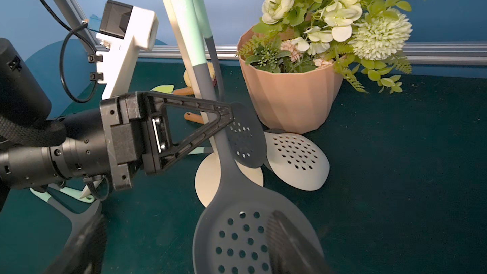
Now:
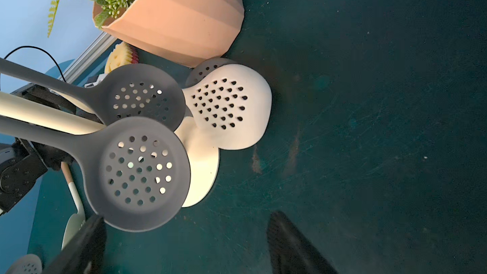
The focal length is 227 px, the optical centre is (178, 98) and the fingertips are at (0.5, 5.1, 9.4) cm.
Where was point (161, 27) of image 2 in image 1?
[285, 95]
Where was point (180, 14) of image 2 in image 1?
[302, 98]
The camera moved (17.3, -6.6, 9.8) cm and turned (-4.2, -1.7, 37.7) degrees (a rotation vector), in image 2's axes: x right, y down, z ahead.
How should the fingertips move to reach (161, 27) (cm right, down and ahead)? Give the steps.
Match in image 1: (285, 95)
Lens distortion: small
With the camera's turn undone = (285, 95) rotated by (4.2, 1.7, -37.7) degrees = (264, 10)
Parallax in x = 264 − 161 = 103 px
Pixels from centre = 264 − 178 = 86 px
Depth = (focal length × move right − pixels from centre × move ahead) ÷ parallax = (227 × 17.3 − 86 × 9.8) ÷ 103 = (3927.1 − 842.8) ÷ 103 = 3084.3 ÷ 103 = 29.9 cm
Right of the camera ≈ -2.3 cm
Down from the camera ≈ -8.8 cm
Offset = (right, down, depth) − fingertips = (-2.3, -8.8, 29.9) − (0.5, 5.1, 9.4) = (-2.8, -13.9, 20.5) cm
Is that point where the fingertips would close? no
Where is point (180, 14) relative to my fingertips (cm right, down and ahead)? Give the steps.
Match in image 1: (302, 98)
Lens distortion: small
With the camera's turn undone = (302, 98) rotated by (4.2, 1.7, -37.7) degrees = (280, 2)
Parallax in x = 280 − 180 = 100 px
Pixels from centre = 280 − 178 = 102 px
Depth = (focal length × move right − pixels from centre × move ahead) ÷ parallax = (227 × 17.3 − 102 × 9.8) ÷ 100 = (3927.1 − 999.6) ÷ 100 = 2927.5 ÷ 100 = 29.3 cm
Right of the camera ≈ 0.1 cm
Down from the camera ≈ -10.1 cm
Offset = (right, down, depth) − fingertips = (0.1, -10.1, 29.3) − (0.5, 5.1, 9.4) = (-0.4, -15.2, 19.9) cm
Is that point where the fingertips would close? no
